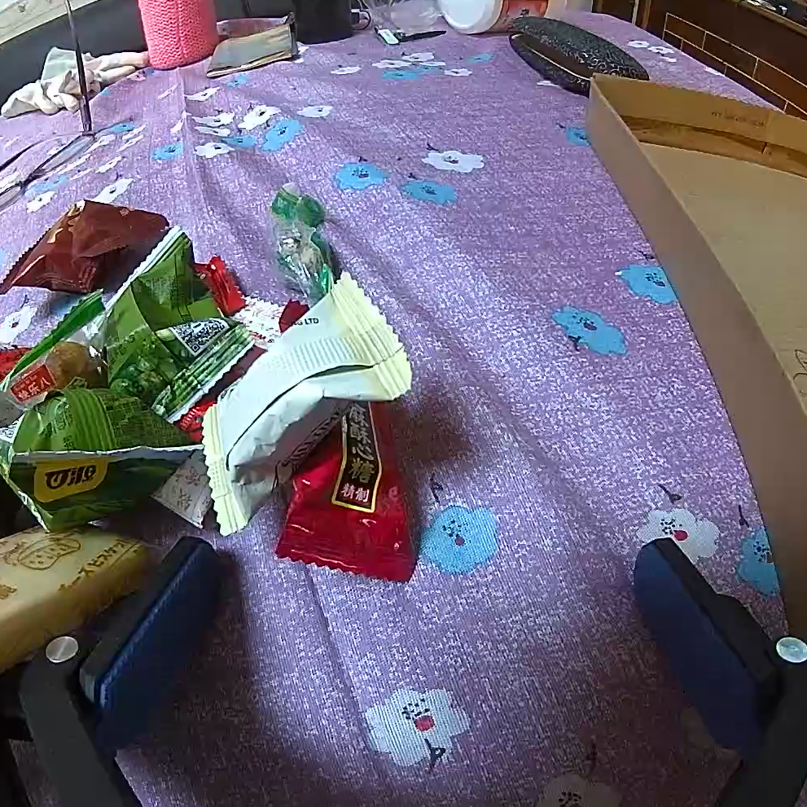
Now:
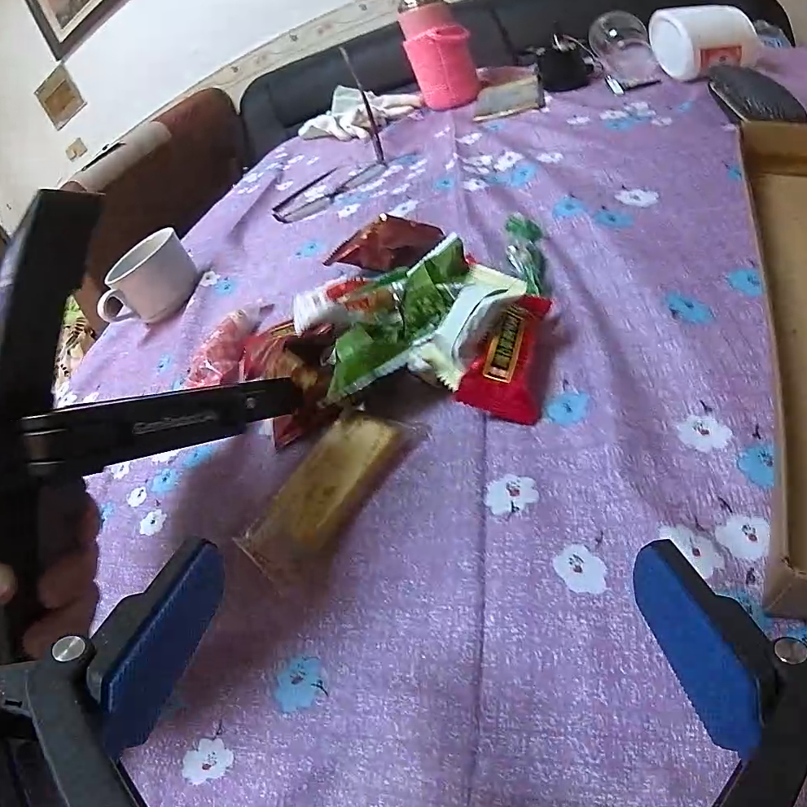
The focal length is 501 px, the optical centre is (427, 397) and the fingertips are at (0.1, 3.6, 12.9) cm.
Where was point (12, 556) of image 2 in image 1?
out of view
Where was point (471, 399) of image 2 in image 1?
[304, 548]
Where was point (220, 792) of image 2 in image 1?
out of view
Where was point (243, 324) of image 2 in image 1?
out of view
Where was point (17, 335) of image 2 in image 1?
out of view
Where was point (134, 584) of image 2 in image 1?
out of view
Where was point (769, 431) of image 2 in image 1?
[754, 510]
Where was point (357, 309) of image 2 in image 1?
[33, 392]
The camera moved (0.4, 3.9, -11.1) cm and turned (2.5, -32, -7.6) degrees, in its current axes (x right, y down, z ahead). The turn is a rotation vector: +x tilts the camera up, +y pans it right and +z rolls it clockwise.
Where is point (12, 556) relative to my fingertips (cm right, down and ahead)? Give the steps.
Same point in image 1: out of view, so can't triangulate
Estimated depth ≈ 12.4 cm
Right of the camera ≈ -14.6 cm
Down from the camera ≈ 5.6 cm
From the fingertips = (right, down, depth) - fingertips = (-14.6, 5.6, 12.4) - (0.1, 3.6, 12.9) = (-14.7, 2.0, -0.5) cm
Would the fingertips close on that exact spot? no
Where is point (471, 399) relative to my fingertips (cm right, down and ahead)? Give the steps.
Same point in image 1: (304, 548)
Lens distortion: small
Without the rotation = (304, 548) rotated by (-2.5, 32, 7.6) degrees = (570, 576)
Shift in y = 576 - 399 = 177 px
Pixels from centre = 576 - 397 = 179 px
Depth = (focal length * move down - pixels from centre * move ahead) / shift = (501 * 3.9 - 179 * (-11.1)) / 177 = (1953.9 - (-1986.9)) / 177 = 3940.8 / 177 = 22.3 cm
Right of the camera = (x - centre x) * depth / focal length = (471 - 427) * 22.3 / 501 = 2.0 cm
Down from the camera = (y - centre y) * depth / focal length = (399 - 397) * 22.3 / 501 = 0.1 cm
From the fingertips = (right, down, depth) - fingertips = (2.0, 0.1, 22.3) - (0.1, 3.6, 12.9) = (1.9, -3.5, 9.4) cm
Would the fingertips close on that exact spot? no
